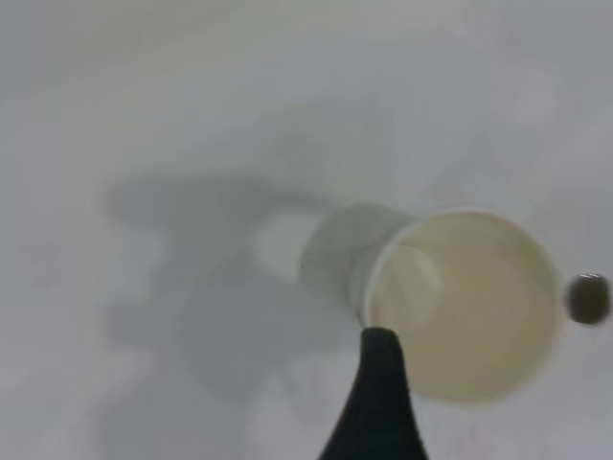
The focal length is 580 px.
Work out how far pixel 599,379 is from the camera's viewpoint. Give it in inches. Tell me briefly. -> Approximately 15.9 inches.
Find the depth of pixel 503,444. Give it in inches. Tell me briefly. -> 15.6 inches from the camera.
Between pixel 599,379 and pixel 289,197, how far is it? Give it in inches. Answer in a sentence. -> They're about 9.7 inches apart.
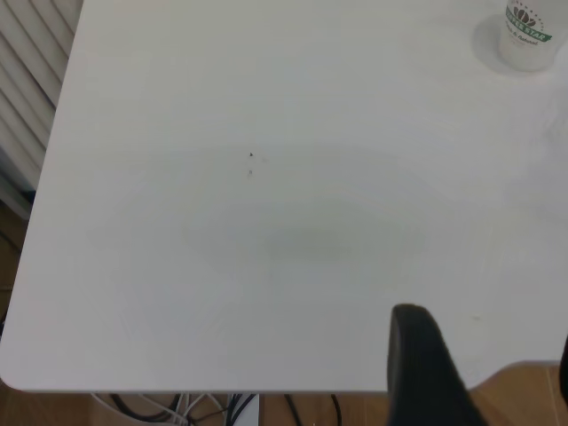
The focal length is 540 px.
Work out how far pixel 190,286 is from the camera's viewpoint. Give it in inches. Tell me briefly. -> Approximately 19.9 inches.
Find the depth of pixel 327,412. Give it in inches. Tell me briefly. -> 47.9 inches from the camera.
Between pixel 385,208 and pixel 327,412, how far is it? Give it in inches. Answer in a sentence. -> They're about 32.3 inches apart.
